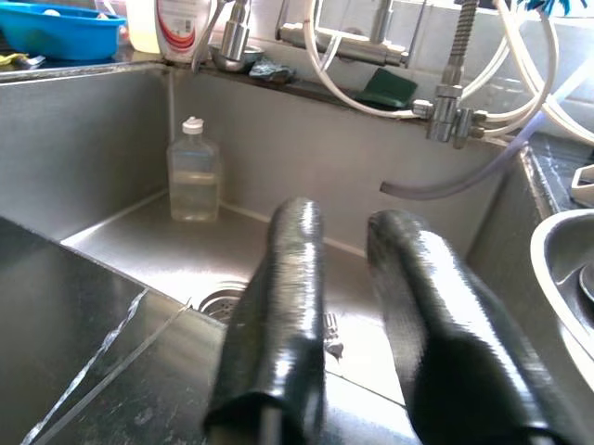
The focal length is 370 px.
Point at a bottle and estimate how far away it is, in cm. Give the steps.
Location: (193, 171)
Edge pixels: (194, 116), (194, 221)
Apparent size = 221 - 116 = 105 px
Actual size ~ 17.3 cm
Distance from the camera = focal length * actual size / apparent size = 370 * 17.3 / 105 = 61.0 cm
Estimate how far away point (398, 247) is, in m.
0.077
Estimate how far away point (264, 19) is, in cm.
56.6
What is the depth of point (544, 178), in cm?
32.5
